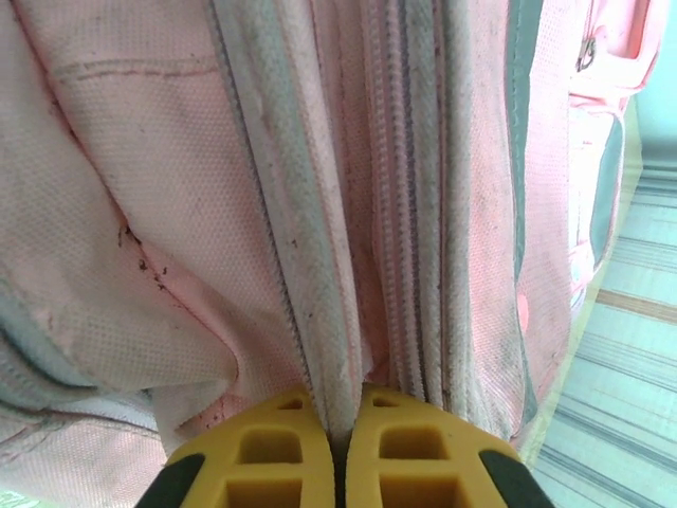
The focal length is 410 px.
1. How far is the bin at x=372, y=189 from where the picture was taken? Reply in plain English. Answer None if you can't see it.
None
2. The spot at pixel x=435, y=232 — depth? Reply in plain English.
That's 2.9 inches.
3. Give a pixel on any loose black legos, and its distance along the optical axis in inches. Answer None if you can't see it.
None
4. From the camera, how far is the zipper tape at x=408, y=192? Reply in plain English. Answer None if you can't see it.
2.8 inches, roughly.
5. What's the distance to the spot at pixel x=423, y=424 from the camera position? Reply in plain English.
2.8 inches from the camera.
